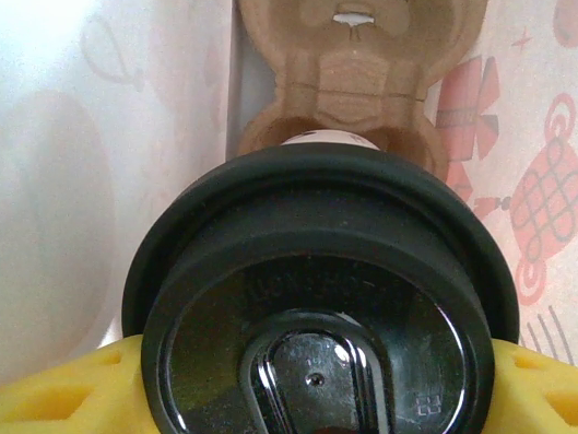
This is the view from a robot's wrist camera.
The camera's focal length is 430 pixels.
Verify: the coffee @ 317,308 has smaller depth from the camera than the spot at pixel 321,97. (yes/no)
Yes
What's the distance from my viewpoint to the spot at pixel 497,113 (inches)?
Around 6.4 in
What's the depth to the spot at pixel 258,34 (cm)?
Around 20.4 cm
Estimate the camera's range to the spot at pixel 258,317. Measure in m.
Around 0.080 m
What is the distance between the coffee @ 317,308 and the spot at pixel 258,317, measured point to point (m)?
Around 0.011 m
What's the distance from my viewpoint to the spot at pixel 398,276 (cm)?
Around 7.4 cm
